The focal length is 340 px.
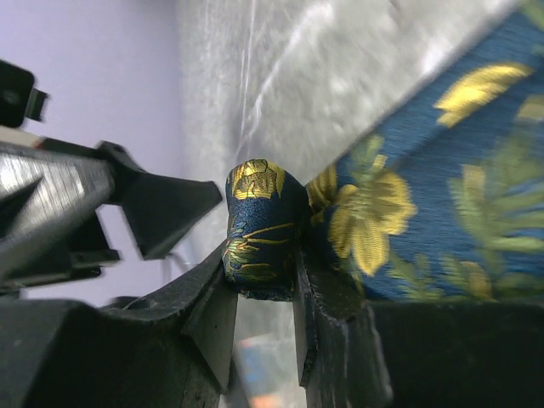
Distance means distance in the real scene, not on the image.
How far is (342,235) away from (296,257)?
0.87 inches

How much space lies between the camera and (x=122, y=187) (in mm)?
238

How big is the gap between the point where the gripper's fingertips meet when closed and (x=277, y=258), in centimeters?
4.6

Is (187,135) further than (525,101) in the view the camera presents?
Yes

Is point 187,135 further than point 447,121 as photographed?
Yes

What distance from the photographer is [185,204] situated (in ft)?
0.71

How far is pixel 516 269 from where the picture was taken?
0.06 m

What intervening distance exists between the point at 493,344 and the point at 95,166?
140 mm

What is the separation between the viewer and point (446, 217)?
68mm

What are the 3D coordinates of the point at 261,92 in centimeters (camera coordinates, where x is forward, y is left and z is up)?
(19.6, 1.0, 6.5)

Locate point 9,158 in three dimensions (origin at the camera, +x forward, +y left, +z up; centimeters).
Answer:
(14.5, 11.8, 1.9)

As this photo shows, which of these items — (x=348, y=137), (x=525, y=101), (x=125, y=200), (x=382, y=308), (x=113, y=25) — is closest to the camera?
(x=382, y=308)

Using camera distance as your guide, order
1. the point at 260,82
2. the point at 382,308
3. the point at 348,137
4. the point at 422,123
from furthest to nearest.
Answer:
the point at 260,82, the point at 348,137, the point at 422,123, the point at 382,308

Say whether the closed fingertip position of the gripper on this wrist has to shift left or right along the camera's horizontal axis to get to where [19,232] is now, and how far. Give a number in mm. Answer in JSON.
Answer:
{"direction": "left", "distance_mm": 103}

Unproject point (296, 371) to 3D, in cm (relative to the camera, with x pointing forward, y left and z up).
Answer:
(18.9, -1.0, -9.6)

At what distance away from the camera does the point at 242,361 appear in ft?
1.07

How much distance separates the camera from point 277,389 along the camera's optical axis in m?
0.23

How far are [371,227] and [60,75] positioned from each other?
1.987ft

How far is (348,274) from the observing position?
94 millimetres

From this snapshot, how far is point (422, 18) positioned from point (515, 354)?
81 millimetres

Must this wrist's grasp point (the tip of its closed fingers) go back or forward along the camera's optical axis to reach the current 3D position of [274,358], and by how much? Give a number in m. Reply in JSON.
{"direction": "forward", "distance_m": 0.074}

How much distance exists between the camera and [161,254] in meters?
0.23

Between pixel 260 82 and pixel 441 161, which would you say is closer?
pixel 441 161

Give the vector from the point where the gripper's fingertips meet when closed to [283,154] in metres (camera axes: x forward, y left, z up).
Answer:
(0.025, -0.008, 0.044)

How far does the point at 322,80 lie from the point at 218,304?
0.09 meters

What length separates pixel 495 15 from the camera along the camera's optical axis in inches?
2.59
